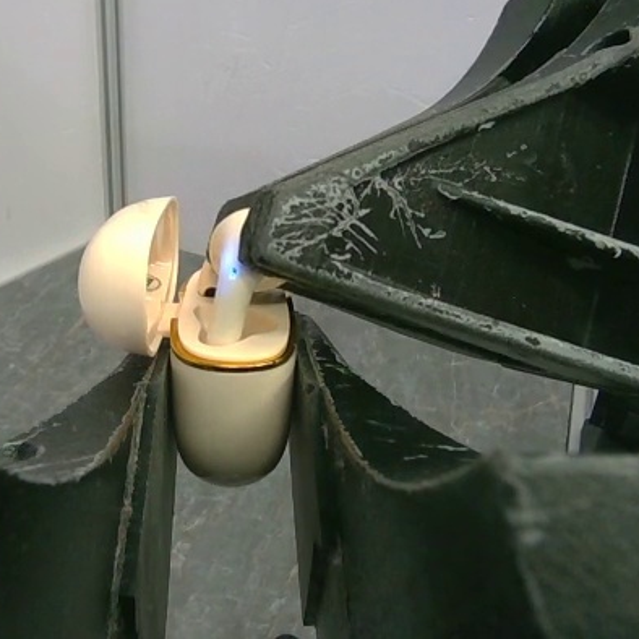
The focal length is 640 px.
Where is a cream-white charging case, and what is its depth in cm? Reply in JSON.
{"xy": [232, 388], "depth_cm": 10.4}
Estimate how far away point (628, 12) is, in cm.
12.4
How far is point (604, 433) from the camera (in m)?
0.502
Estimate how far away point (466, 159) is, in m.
0.114
